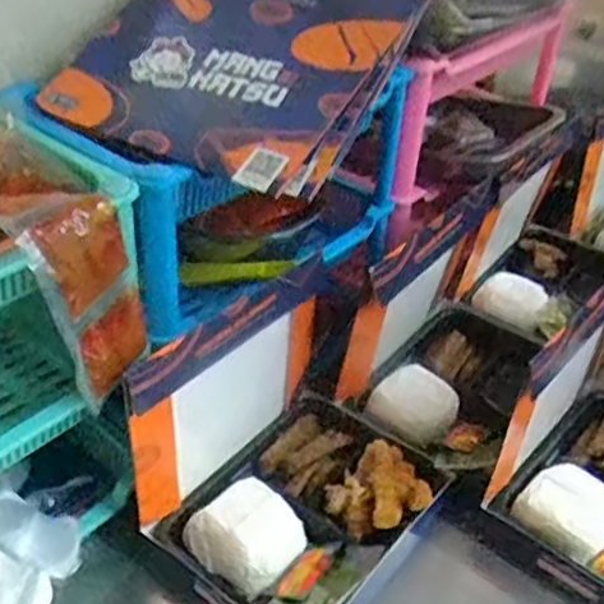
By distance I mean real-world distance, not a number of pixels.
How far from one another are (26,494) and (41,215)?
27.1 cm

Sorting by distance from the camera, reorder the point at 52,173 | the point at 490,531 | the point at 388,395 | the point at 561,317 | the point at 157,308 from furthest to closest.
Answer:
the point at 561,317 → the point at 388,395 → the point at 490,531 → the point at 157,308 → the point at 52,173

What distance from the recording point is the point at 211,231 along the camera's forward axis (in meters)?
0.71

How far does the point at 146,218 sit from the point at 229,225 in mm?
182

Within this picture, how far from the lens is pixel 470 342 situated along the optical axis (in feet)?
2.89

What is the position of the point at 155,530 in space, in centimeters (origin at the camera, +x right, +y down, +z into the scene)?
(-11.8, 18.4, 64.4)

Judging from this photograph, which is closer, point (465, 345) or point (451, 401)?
point (451, 401)

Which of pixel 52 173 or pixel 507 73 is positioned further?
pixel 507 73

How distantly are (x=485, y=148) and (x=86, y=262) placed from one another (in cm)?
55.6

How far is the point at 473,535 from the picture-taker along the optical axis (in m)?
0.69

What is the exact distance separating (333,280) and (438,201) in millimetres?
174

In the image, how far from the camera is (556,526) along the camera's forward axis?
68.5 cm

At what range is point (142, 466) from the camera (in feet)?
1.99

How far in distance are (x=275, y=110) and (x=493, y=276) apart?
0.44 m

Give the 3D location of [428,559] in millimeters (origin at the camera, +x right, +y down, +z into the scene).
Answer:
(111, 227, 702)

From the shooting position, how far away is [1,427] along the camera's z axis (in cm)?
60.8

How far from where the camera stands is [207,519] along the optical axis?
64.2 centimetres

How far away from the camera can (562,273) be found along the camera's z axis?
3.330ft

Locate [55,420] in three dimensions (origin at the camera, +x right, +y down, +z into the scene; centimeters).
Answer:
(-16.6, 8.0, 54.0)

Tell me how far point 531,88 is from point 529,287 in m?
0.24

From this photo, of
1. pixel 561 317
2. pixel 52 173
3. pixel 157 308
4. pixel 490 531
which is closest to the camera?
pixel 52 173

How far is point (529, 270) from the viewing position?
97.7 cm

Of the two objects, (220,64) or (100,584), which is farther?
(100,584)
